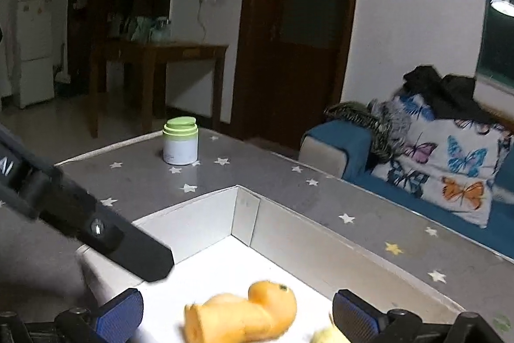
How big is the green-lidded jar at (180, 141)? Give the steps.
Physical size ≈ 8.8 cm
Edge pixels: (180, 116), (180, 166)
Apparent size = 166 − 116 = 50 px
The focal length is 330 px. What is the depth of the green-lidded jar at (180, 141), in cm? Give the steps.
Depth = focal length × physical size ÷ apparent size = 330 × 8.8 ÷ 50 = 58.1 cm
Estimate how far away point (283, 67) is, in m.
2.304
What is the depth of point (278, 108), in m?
2.464
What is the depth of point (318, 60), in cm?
211.0
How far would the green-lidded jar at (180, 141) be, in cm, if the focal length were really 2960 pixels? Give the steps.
Depth = focal length × physical size ÷ apparent size = 2960 × 8.8 ÷ 50 = 521.0 cm
